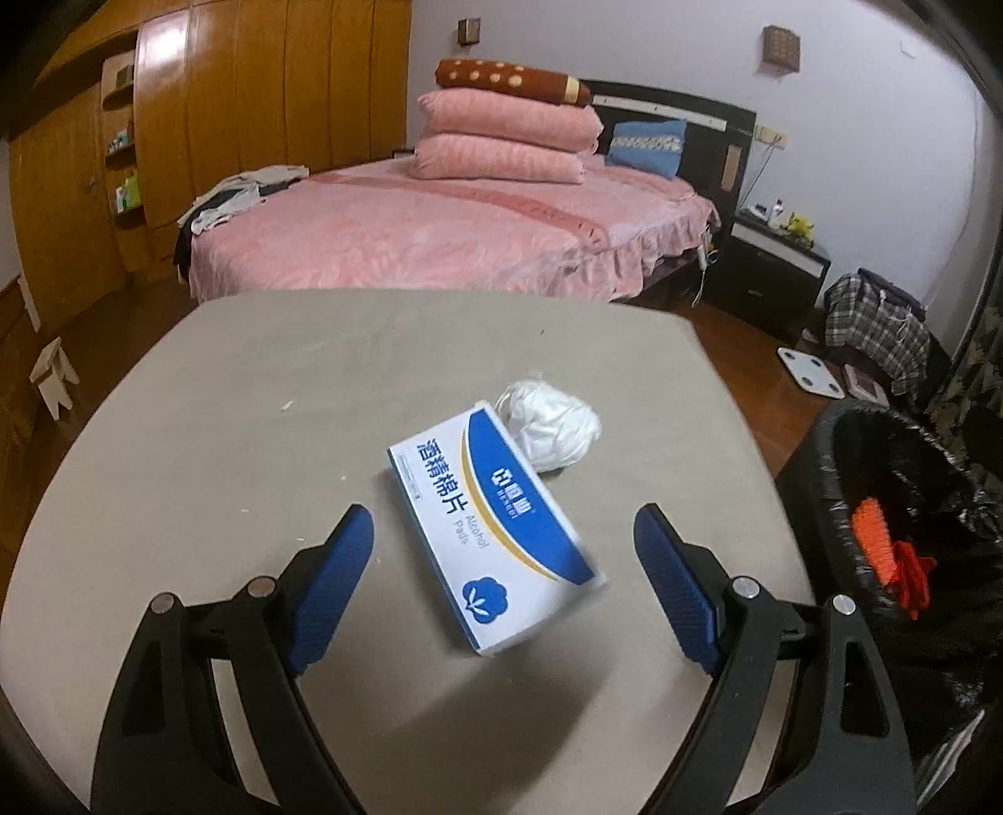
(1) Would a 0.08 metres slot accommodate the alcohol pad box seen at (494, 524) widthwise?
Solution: Yes
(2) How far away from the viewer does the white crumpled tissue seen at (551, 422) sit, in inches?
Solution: About 7.5 inches
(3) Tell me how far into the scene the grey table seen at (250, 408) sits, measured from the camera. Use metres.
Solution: About 0.234 metres
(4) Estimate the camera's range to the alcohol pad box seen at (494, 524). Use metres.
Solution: About 0.147 metres
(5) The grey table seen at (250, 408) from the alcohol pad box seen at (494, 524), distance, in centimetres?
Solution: About 20.4 centimetres
